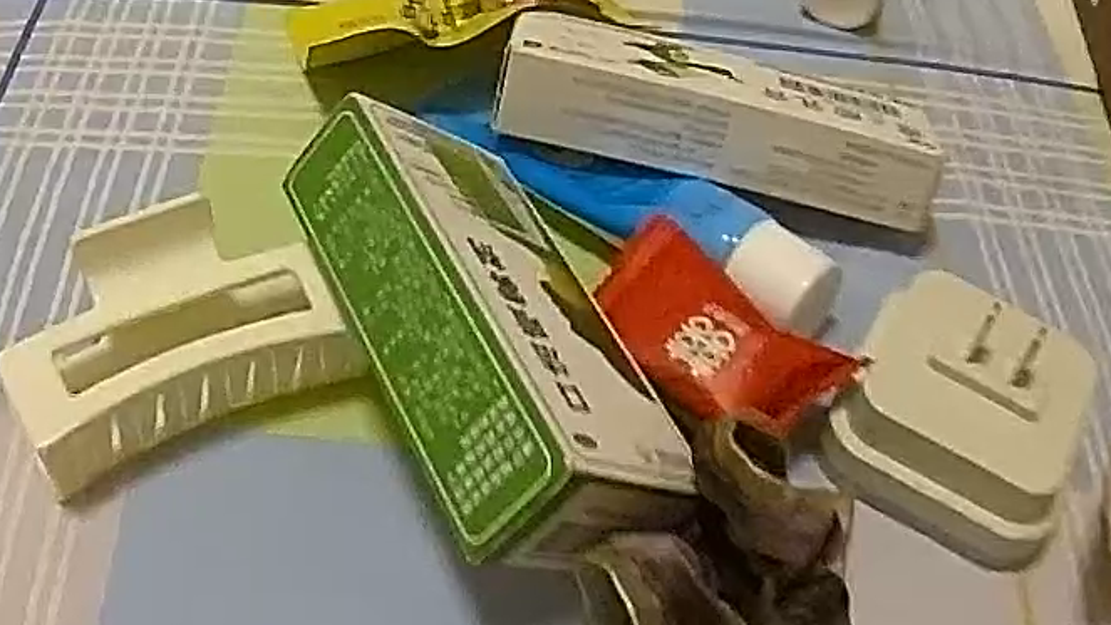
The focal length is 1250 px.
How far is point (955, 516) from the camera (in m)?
0.288
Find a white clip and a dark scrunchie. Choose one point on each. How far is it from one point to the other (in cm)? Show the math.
White clip: at (176, 366), depth ≈ 27.4 cm
Dark scrunchie: at (746, 609), depth ≈ 26.6 cm
Difference across the image ≈ 13.7 cm
Depth difference = 27.4 − 26.6 = 0.8 cm
Distance = √(difference across the image² + depth difference²) = √(13.7² + 0.8²) = 13.7 cm
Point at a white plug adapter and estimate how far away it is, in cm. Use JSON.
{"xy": [964, 416], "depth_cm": 28.6}
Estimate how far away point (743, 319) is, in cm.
29.7
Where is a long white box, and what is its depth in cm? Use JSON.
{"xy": [713, 123], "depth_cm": 33.4}
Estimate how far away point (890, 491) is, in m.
0.295
